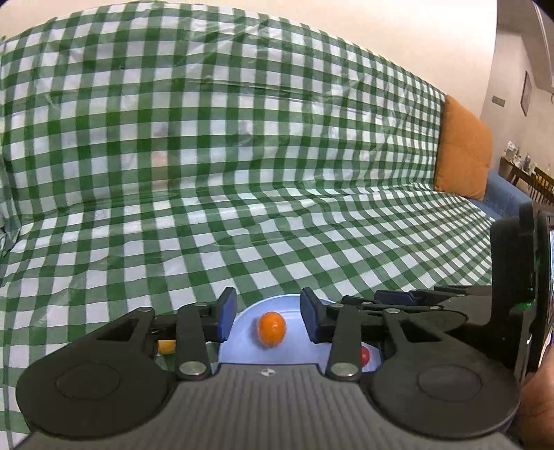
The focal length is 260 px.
teleop here, will the orange fruit at (272,324) fit between the pads at 80 millimeters open? (yes/no)
Yes.

How far does the orange fruit at (272,324) lie from the point of view of this shot?
290 millimeters.

Which would the camera see as farther away: the orange cushion at (464,152) or the plate at (239,345)?
The orange cushion.

